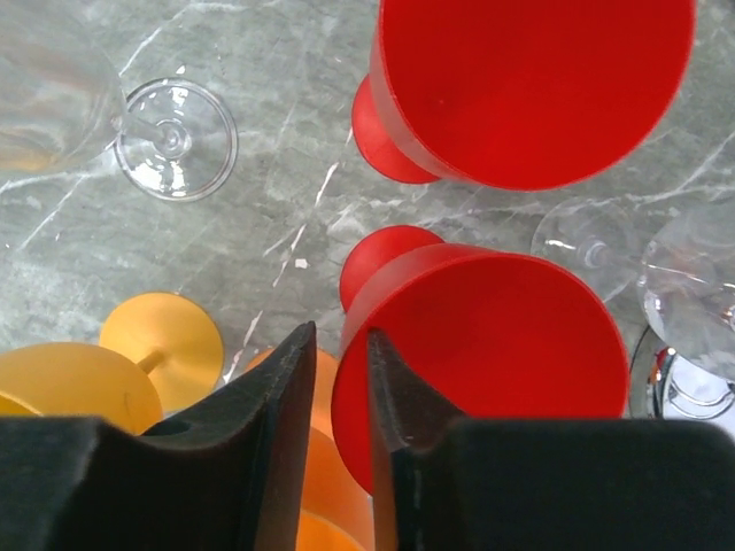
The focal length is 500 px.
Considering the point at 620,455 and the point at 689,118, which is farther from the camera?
the point at 689,118

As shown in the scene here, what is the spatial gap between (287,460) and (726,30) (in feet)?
1.155

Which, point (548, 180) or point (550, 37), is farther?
point (550, 37)

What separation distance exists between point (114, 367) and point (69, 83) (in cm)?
9.9

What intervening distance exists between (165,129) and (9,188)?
97mm

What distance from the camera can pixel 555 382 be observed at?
170 millimetres

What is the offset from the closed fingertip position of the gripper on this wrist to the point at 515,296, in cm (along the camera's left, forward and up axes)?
(-5.7, 1.6, 1.1)

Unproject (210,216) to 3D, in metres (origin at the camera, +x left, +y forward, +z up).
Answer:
(0.092, 0.290, 0.035)

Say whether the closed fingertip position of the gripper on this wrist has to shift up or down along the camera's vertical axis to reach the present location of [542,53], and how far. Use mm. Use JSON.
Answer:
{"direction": "up", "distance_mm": 92}

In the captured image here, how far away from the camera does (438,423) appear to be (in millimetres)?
78

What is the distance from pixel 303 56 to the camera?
0.281m

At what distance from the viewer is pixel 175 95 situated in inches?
10.97

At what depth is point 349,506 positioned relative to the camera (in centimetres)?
15.7

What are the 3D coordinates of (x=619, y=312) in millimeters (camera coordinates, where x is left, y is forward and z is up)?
(-159, 316, -24)

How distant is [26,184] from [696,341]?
34.0 centimetres

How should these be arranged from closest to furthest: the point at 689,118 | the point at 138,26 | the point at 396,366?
the point at 396,366
the point at 138,26
the point at 689,118

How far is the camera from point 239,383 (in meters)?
0.097

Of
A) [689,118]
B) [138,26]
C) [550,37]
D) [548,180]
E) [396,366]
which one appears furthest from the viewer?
[689,118]

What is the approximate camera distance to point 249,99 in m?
0.282

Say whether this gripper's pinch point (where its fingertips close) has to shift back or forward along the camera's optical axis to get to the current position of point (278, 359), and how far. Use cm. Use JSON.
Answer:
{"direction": "back", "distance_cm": 3.7}

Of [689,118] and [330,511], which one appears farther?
[689,118]

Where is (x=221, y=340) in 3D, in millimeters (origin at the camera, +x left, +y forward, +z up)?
(89, 301, -39)

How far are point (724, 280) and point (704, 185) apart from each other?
174 millimetres

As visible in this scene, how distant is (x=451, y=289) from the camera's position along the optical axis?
0.548 feet

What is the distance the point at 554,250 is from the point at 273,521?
267mm

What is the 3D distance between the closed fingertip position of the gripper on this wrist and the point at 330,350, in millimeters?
162

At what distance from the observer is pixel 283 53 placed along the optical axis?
0.280 metres
